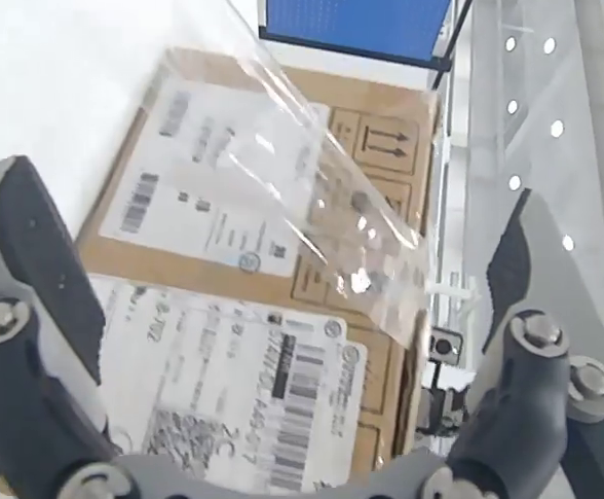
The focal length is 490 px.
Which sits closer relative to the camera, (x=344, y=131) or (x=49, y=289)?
(x=49, y=289)

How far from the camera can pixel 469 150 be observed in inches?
282.55

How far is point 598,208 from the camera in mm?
5908

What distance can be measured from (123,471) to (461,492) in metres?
0.043

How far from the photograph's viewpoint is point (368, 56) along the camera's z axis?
251.1 cm

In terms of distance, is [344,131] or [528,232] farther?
[344,131]

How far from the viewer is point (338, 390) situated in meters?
0.215

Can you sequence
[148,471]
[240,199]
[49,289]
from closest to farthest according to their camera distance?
[148,471], [49,289], [240,199]

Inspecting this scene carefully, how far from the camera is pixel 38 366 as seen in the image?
0.078m

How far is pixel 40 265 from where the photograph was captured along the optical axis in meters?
0.094

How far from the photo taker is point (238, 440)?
0.679ft

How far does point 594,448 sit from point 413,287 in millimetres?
150

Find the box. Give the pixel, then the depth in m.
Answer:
(229, 250), 0.233 m

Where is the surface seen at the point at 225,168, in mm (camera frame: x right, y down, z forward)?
(-39, -42, 248)

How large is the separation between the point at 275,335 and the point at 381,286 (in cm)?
5.3

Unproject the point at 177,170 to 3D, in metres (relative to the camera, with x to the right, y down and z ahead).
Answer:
(-0.064, -0.040, 0.247)

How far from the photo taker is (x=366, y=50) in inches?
97.77

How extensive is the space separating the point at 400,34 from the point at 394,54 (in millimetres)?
137
